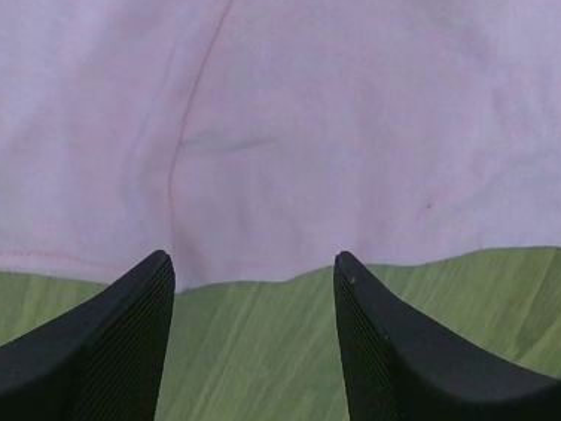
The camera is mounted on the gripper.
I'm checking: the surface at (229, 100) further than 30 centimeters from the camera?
Nope
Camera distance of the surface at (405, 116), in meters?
Around 0.205 meters
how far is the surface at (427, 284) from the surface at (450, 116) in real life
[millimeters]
Around 67 millimeters
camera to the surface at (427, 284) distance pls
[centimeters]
Around 23.0 centimeters
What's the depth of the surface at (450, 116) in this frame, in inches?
Around 8.1 inches
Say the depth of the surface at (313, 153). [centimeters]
Around 21.0 centimeters
